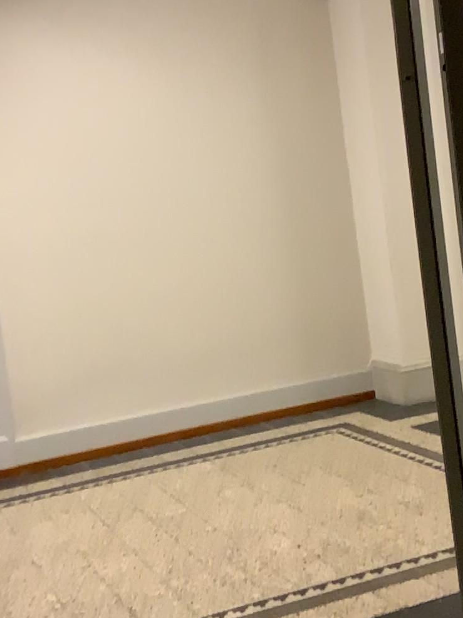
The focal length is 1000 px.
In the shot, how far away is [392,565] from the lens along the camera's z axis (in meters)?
3.88

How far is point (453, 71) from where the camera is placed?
2.36 m

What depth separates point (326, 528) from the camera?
14.4 feet

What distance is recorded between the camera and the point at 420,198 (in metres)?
2.48

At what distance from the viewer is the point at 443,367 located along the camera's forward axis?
255cm
